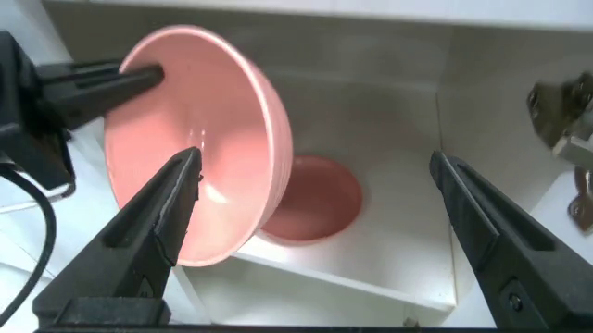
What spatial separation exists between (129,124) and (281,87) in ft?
1.717

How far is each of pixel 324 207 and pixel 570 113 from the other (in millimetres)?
311

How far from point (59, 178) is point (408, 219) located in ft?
1.308

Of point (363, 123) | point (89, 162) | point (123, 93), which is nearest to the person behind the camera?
point (123, 93)

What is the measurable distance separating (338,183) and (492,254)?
0.369 m

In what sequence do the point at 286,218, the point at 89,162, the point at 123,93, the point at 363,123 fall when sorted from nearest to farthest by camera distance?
the point at 123,93 < the point at 89,162 < the point at 286,218 < the point at 363,123

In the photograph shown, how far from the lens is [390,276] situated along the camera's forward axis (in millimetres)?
370

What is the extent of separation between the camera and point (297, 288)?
0.653 m

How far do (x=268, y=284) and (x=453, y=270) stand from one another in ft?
1.328

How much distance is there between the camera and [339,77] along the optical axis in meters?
0.725

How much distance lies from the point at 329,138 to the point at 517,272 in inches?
20.33

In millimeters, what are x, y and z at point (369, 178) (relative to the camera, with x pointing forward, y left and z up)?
(502, -121, -20)

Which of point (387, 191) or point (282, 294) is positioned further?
point (282, 294)

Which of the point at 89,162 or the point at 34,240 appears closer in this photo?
the point at 89,162

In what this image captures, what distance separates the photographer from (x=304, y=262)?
15.20 inches

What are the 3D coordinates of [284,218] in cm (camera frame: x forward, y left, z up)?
(42.7, 1.5, -7.2)

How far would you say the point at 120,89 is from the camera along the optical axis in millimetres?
198

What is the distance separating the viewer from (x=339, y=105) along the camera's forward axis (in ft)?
2.194

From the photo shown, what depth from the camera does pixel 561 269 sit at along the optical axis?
0.071 metres

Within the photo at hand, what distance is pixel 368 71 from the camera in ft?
2.279

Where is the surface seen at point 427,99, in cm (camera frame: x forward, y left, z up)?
(65.9, -28.6, 14.7)

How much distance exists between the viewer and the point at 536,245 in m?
0.080
